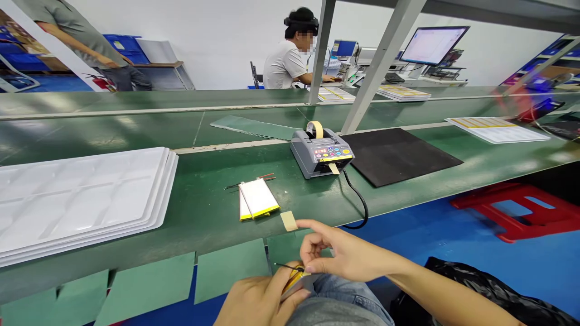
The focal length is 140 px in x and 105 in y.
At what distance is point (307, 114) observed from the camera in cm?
96.7

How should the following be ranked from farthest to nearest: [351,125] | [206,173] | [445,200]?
[445,200]
[351,125]
[206,173]

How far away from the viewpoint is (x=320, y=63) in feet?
2.303

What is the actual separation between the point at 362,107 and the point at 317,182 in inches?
15.62

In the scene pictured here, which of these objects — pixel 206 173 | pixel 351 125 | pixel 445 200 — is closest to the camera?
pixel 206 173

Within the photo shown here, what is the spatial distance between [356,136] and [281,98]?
3.498ft

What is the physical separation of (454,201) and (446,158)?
4.753ft

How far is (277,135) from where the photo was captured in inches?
24.64

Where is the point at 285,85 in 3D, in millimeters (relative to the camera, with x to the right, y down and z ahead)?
(-100, -903, 1257)

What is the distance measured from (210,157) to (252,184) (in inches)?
9.12

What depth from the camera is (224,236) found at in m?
0.301

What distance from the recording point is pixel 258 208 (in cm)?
32.1

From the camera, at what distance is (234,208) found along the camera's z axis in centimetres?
34.9

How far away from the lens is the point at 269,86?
1.291m

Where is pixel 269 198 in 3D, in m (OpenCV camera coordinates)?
(-0.066, 0.116, 0.343)

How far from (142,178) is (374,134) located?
2.679ft

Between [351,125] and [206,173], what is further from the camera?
[351,125]

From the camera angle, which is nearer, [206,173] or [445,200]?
[206,173]

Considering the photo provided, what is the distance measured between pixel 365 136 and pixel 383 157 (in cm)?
16.4

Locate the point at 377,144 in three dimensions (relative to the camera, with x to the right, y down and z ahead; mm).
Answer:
(340, -101, 597)

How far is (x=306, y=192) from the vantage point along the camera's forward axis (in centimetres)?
40.4

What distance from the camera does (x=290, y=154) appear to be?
514mm
